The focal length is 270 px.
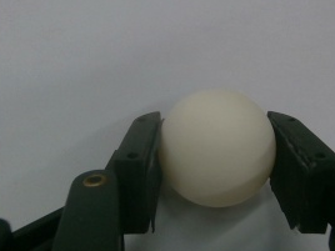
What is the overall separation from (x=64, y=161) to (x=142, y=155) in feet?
0.166

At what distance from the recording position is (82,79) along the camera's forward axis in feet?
0.425

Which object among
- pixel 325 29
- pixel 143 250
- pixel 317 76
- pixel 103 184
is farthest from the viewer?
pixel 325 29

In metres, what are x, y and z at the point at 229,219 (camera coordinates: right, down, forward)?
(0.023, 0.035, 0.101)

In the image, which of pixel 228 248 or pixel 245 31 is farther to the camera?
pixel 245 31

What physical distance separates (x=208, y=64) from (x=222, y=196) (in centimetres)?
8.5

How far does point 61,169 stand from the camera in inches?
4.21

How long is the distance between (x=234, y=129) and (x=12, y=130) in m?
0.093

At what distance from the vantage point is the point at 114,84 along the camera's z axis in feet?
0.424

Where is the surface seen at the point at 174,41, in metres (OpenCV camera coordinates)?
(0.004, -0.046, 0.146)

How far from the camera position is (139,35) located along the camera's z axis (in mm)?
147

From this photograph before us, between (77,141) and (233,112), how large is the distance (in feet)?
0.231

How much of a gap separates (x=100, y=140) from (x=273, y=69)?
95 millimetres

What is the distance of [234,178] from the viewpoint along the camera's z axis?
68 millimetres

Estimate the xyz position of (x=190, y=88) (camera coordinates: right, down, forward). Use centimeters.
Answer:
(1.1, -1.8, 13.1)

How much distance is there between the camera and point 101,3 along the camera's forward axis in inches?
6.24

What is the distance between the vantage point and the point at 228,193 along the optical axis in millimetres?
72

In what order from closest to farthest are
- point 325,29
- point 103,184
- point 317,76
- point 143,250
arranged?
point 103,184 → point 143,250 → point 317,76 → point 325,29

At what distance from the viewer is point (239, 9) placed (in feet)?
0.541

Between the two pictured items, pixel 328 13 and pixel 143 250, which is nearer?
pixel 143 250

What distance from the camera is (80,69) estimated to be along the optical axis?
13.3cm

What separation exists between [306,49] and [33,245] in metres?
0.158

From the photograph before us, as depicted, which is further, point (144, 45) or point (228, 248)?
point (144, 45)
